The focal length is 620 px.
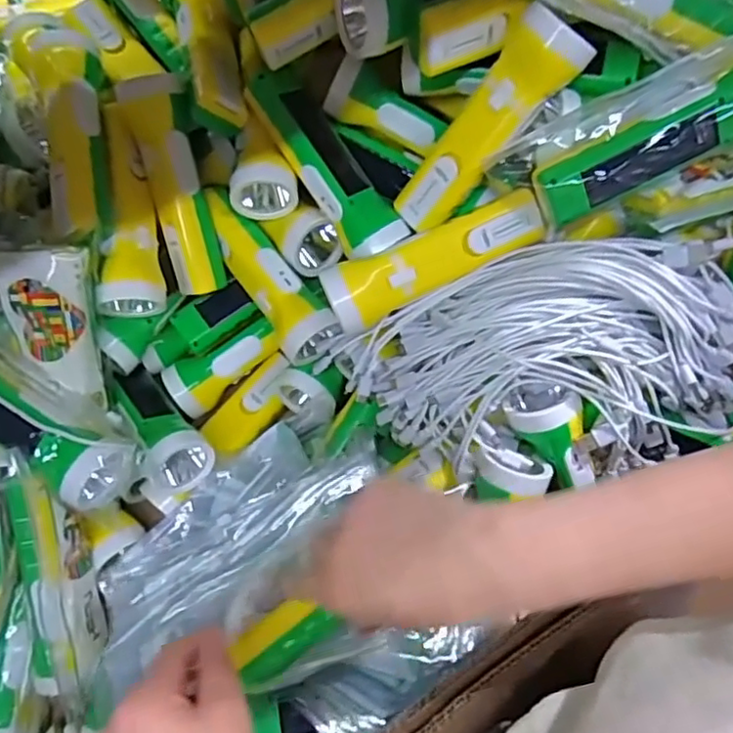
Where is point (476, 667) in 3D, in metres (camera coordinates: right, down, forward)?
(0.070, 0.192, 0.397)

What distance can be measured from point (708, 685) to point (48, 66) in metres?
0.565

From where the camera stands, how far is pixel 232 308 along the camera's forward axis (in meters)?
0.536

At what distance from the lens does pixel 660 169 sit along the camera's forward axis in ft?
1.358

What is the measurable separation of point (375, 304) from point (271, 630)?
0.751ft

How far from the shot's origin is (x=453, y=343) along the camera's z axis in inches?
17.34

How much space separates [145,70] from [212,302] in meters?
0.205

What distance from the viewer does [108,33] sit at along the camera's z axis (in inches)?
20.59

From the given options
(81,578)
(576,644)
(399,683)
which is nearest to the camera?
(576,644)

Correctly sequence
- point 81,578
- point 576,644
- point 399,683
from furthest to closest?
point 81,578 → point 399,683 → point 576,644

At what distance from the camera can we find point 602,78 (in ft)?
1.416

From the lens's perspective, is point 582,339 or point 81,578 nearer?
point 582,339

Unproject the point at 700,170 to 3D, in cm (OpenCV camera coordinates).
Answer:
(22.6, -13.3, 42.2)

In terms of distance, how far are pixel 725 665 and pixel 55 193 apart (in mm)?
501

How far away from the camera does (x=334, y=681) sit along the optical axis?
0.431 metres

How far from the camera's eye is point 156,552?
498 mm

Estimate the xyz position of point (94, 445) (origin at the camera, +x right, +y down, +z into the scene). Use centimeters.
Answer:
(-18.7, 5.4, 42.8)

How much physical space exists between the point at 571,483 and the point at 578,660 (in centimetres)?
12.0

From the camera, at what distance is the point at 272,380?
54.7 centimetres

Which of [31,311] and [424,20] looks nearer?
[424,20]

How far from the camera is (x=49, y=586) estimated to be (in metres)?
0.449

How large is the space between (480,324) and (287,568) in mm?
211

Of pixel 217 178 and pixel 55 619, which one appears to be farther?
pixel 217 178
